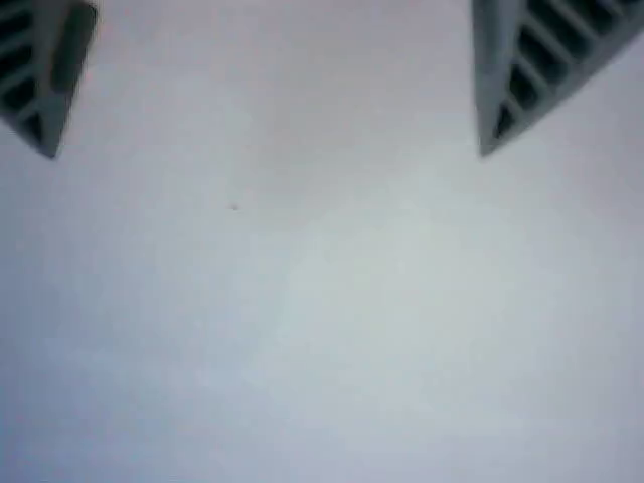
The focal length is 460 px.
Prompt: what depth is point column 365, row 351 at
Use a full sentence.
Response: In this image, the depth of point column 365, row 351 is roughly 0.168 meters.

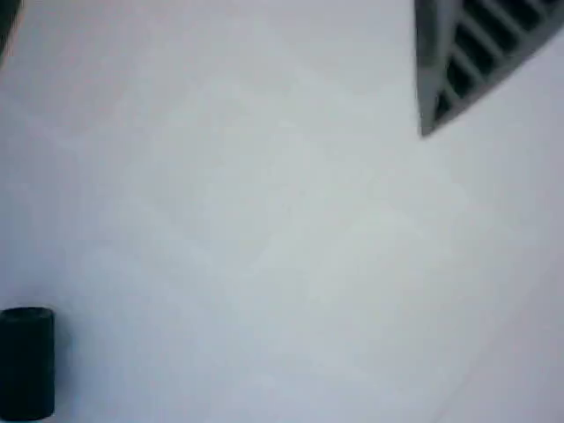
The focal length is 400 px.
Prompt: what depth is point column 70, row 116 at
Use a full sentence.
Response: In this image, the depth of point column 70, row 116 is roughly 0.269 meters.

